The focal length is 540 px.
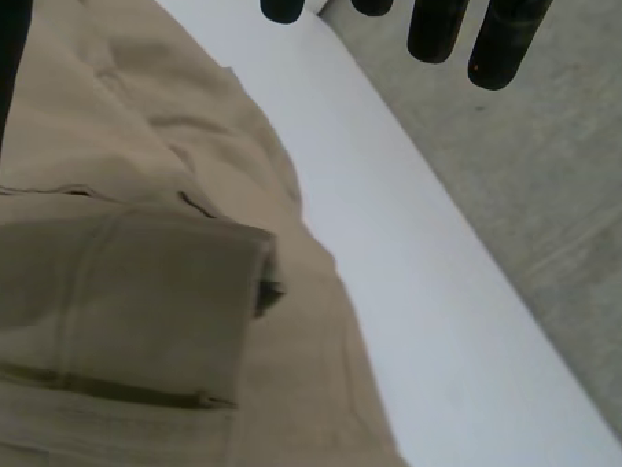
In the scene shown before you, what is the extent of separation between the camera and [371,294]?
1.520ft

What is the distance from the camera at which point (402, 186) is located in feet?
2.181

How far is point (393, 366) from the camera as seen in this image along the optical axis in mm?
422

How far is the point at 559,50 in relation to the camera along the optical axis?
2.185ft

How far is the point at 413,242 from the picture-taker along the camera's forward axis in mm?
584

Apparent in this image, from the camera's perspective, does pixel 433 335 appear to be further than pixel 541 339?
No

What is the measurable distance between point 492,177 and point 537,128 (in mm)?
80

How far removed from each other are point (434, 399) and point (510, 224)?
331mm

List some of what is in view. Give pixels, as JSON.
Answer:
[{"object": "shorts", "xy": [106, 341]}]

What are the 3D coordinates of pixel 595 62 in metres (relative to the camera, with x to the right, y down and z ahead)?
(0.324, -0.196, 0.637)

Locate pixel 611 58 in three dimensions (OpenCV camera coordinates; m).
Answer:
(0.336, -0.197, 0.625)

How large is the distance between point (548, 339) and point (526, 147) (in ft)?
0.755

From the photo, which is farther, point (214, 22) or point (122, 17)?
point (214, 22)

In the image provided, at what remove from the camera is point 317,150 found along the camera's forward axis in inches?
22.67

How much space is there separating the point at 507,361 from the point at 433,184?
27.1cm

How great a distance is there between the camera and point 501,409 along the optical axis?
1.573ft

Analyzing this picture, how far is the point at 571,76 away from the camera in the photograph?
0.653 meters

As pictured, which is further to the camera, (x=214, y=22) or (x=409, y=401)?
(x=214, y=22)
